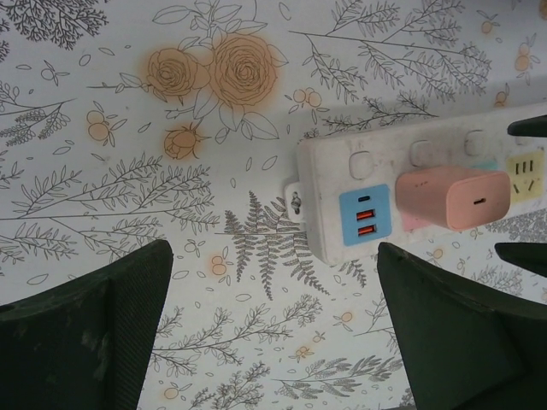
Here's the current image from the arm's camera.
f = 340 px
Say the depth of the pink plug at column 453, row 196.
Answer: Approximately 169 mm.
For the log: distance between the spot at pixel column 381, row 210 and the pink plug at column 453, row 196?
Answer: I get 47 mm.
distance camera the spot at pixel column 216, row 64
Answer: 196 mm.
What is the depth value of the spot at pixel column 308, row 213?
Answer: About 212 mm.
